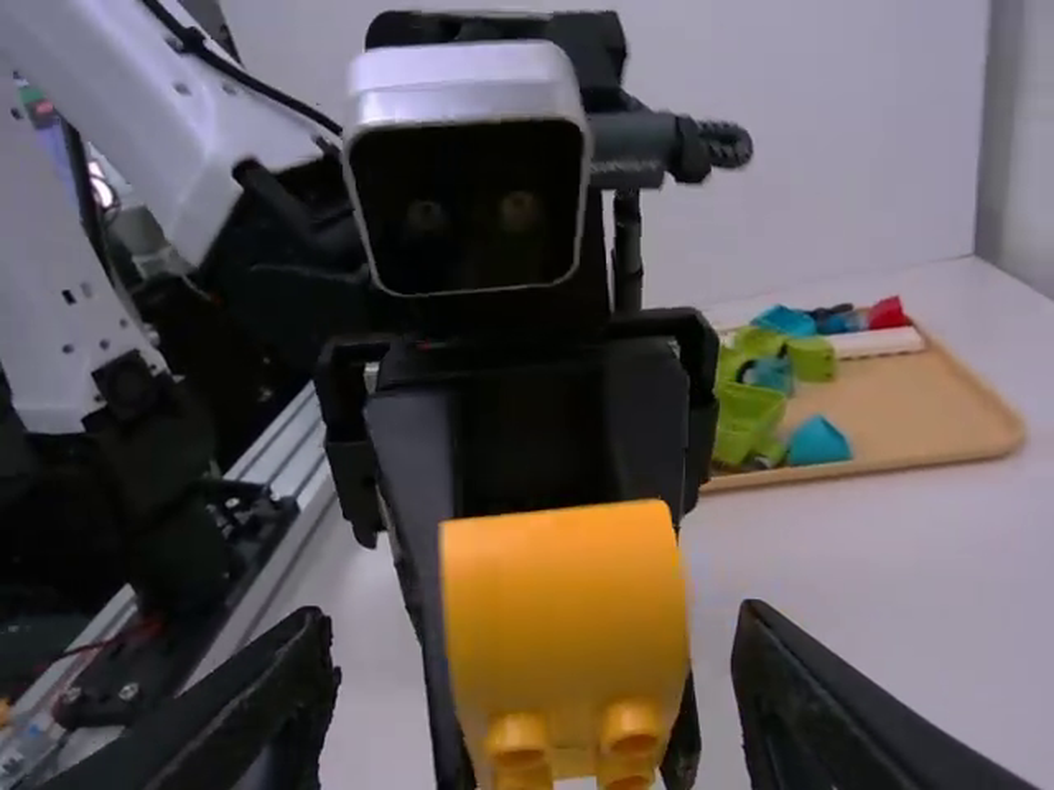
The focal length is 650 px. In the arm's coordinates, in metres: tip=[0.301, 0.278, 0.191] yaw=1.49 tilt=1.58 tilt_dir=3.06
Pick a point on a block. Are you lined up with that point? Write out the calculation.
Block: at (564, 618)
Spot straight below the gripper: (533, 639)
Gap right in the image: about 0.007 m
Gap up in the image: about -0.008 m (measured parallel to the ground, though from here the point appears above the landing spot)
Image right, in the arm's axes = (cos(yaw), sin(yaw)) = (cos(1.49), sin(1.49)) = (0.081, 0.997)
Image up, in the arm's axes = (-sin(yaw), cos(yaw)) = (-0.997, 0.081)
Move = gap right * image right + gap up * image up = 0.007 * (0.081, 0.997) + (-0.008) * (-0.997, 0.081) = (0.009, 0.006) m
Target = tip + move = (0.301, 0.278) + (0.009, 0.006) = (0.310, 0.284) m
Length of the move = sqrt(0.009^2 + 0.006^2) = 0.011 m
Lined up (within 0.02 m)? 0.011 < 0.02, so yes
